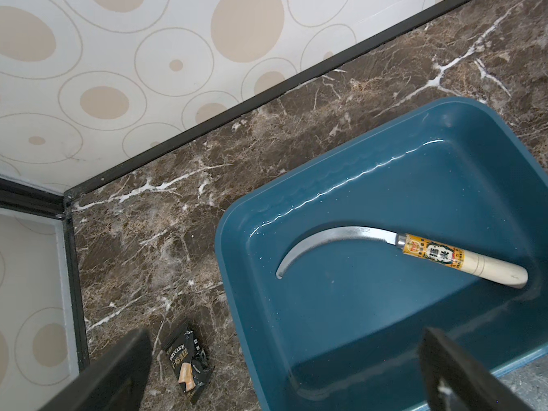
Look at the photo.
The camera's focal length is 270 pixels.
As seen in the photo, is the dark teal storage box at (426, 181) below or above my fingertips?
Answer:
above
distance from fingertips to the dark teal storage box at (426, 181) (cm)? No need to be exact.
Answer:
33 centimeters
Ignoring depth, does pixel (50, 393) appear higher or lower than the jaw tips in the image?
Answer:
lower
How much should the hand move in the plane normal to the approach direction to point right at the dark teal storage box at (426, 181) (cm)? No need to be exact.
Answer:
right: 18 centimeters, down: 7 centimeters
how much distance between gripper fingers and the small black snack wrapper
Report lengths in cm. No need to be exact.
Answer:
31 centimeters
